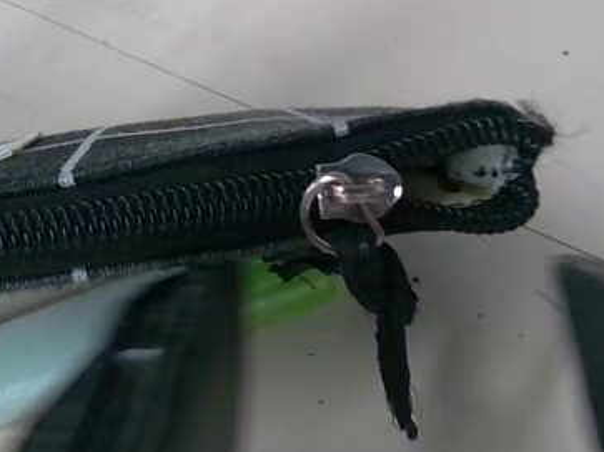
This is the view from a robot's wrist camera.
> Depth reading at pixel (167,323), in m? Return JSON.
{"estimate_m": 0.080}
> How far into the scene is pixel (391,210), counting from the camera, in m? Return JSON.
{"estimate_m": 0.096}
> Distance from pixel (463,386) to pixel (10,278), in m? Return JSON.
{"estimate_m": 0.105}
> Depth difference? pixel (463,386) vs. pixel (10,278). (Unit: m) Return JSON.
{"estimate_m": 0.059}
> Tell me the distance from the viewpoint to pixel (603,369). (Unit: m) Return JSON.
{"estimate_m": 0.083}
> Could you estimate how far pixel (598,364) is from the camera, in m? Return JSON.
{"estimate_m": 0.084}
> what is distance of pixel (513,190) to the camera
(Unit: m) Return JSON.
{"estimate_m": 0.099}
